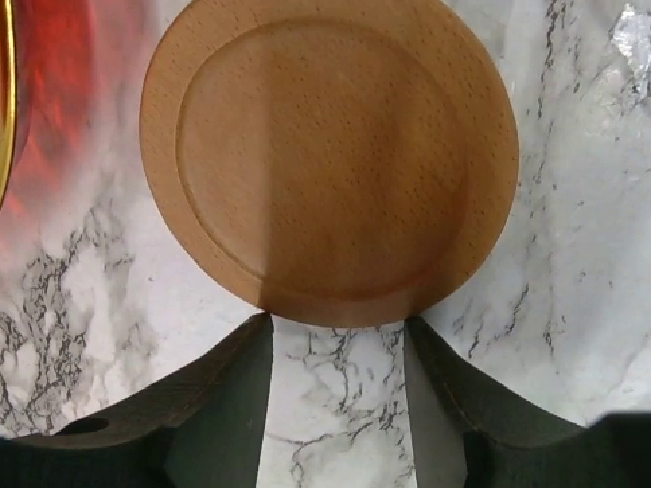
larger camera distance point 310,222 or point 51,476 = Point 310,222
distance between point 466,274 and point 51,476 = 4.1 inches
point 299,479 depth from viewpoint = 7.8 inches
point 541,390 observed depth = 6.0 inches
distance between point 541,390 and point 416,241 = 2.6 inches
